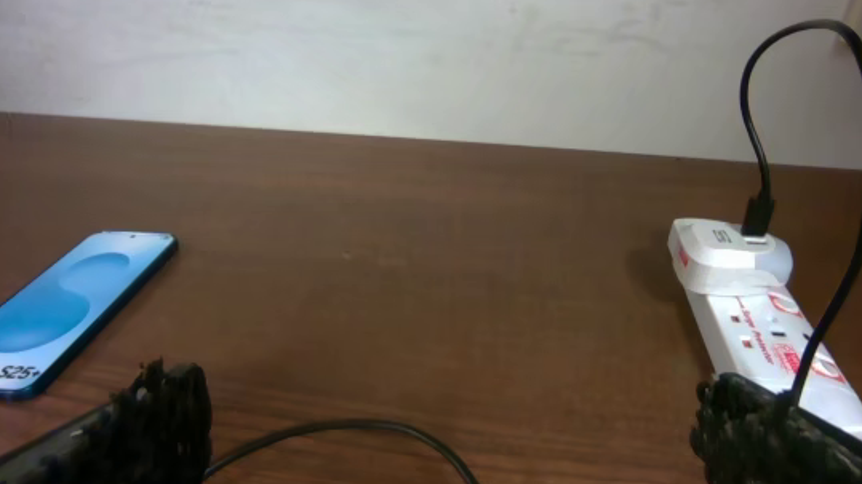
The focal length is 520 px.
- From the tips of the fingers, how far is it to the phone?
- 34.6 cm.
